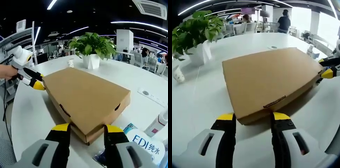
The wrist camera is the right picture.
The flat brown cardboard shoe box at (271, 78) — depth? No need to be exact.
0.13 meters.
Which would the camera see as farther away: the spot at pixel (264, 74) or the spot at pixel (263, 104)?
The spot at pixel (264, 74).
The spot at pixel (192, 98) closer than 0.4 meters to the lens? Answer yes or no.
Yes.
Would you say the spot at pixel (234, 32) sits under 1 meter away from the camera? Answer yes or no.
No.
In this picture, how far from the camera is the spot at pixel (298, 51)? No need to be exact.
0.23 meters.
Quick one: the spot at pixel (200, 115) or the spot at pixel (276, 30), which is farther out from the camera?
The spot at pixel (276, 30).
